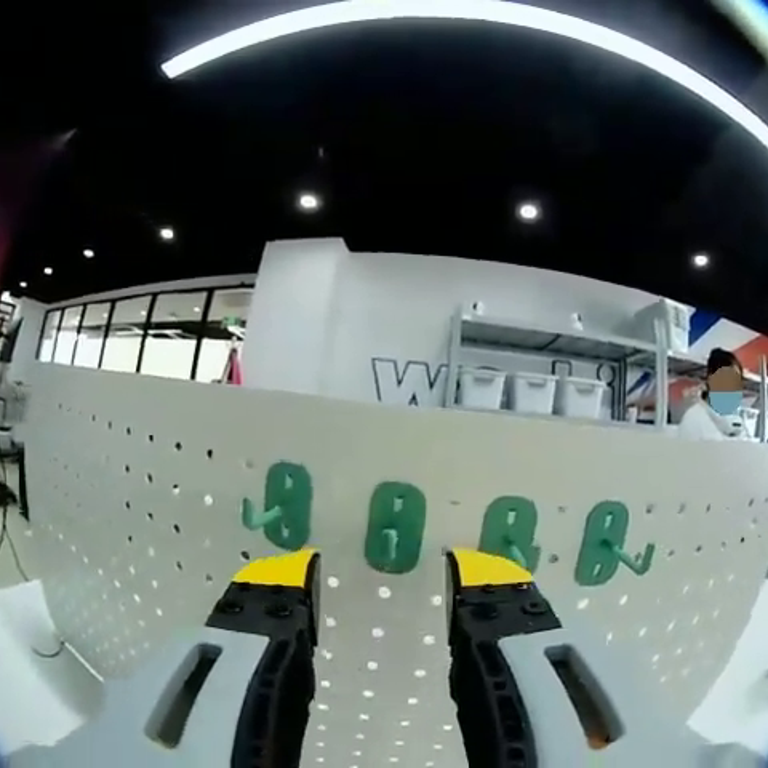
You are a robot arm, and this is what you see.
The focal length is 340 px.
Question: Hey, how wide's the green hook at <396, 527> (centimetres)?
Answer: 2.5 cm.

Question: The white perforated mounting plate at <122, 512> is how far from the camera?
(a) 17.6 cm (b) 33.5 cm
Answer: (a) 17.6 cm

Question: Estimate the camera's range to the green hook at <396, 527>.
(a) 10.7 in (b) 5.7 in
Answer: (b) 5.7 in

